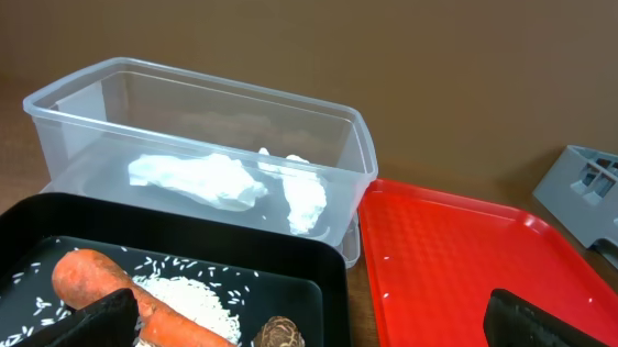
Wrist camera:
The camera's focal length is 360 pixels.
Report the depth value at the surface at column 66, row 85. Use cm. 34.8cm
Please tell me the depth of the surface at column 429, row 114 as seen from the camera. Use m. 0.595m
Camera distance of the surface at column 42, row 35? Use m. 0.553m
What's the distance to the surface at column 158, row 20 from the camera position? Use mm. 539mm
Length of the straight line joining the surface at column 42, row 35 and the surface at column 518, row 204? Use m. 0.803m
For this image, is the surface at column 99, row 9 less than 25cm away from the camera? No
